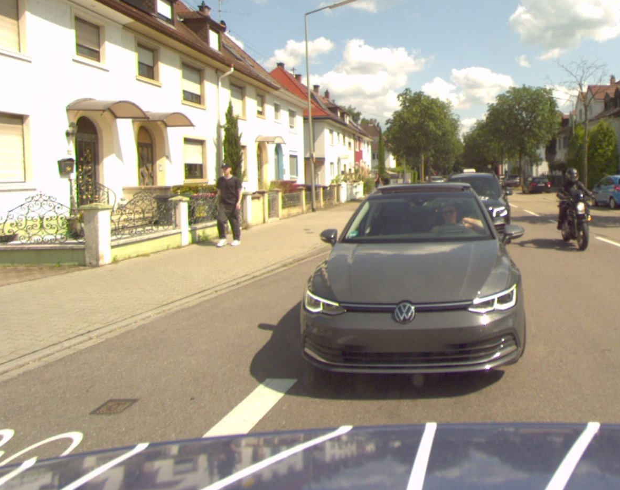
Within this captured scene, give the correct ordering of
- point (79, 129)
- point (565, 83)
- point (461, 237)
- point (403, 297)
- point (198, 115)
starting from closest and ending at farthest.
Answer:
point (403, 297)
point (461, 237)
point (79, 129)
point (198, 115)
point (565, 83)

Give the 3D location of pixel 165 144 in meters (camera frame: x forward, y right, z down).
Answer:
(17.89, -4.66, -3.51)

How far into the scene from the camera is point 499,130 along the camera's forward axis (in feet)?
146

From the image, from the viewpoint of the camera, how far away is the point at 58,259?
921cm

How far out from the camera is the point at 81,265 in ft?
29.8

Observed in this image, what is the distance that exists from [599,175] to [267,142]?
2512cm

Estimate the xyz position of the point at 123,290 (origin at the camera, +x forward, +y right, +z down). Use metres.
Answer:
(8.17, -2.57, 0.60)

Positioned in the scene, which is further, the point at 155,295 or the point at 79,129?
the point at 79,129

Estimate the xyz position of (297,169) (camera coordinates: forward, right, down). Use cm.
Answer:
(3251, -51, -503)

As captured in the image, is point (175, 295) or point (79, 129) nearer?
point (175, 295)

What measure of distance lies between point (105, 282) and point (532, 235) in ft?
31.3

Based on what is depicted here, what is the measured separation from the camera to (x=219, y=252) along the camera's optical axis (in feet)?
35.4

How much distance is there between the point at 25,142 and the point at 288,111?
19050 mm

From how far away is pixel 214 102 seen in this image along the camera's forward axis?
21158 millimetres

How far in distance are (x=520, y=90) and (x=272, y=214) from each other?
36426 millimetres

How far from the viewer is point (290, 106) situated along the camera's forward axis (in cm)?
3043

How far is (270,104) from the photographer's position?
2730 centimetres

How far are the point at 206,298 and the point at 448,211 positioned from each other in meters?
4.11

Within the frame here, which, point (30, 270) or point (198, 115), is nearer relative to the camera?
point (30, 270)

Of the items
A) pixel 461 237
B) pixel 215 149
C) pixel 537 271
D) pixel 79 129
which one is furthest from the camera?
pixel 215 149

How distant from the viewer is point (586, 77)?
21740mm

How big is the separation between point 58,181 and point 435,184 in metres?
38.1

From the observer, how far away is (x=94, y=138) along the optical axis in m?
15.2
